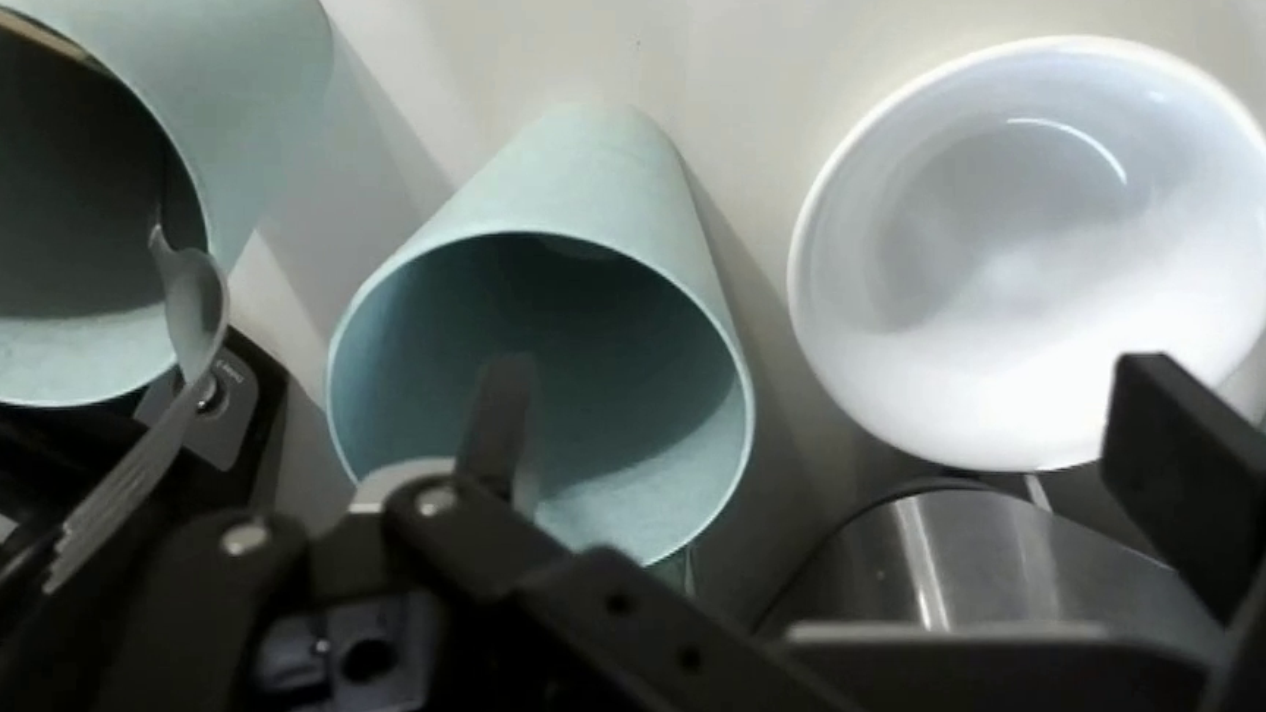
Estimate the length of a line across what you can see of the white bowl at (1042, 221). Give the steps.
Actual span ≈ 13.4 cm
Opposite edges: (821, 382), (1252, 117)
Span in pixels = sqrt((1252 - 821)^2 + (382 - 117)^2) = 506 px
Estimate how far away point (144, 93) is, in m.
0.19
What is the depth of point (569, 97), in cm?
32.3
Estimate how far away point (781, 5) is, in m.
0.30
